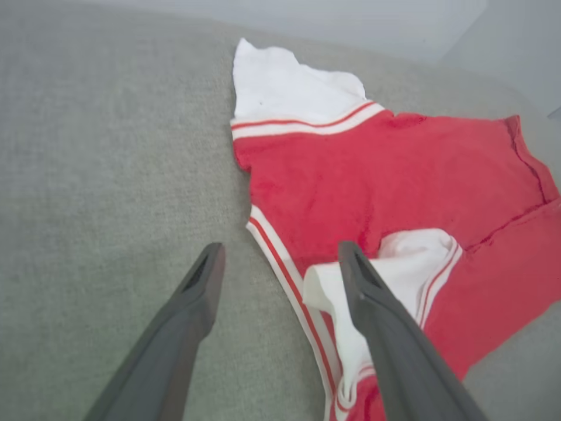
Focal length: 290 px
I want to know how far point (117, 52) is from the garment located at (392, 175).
259 millimetres
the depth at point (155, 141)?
206 millimetres
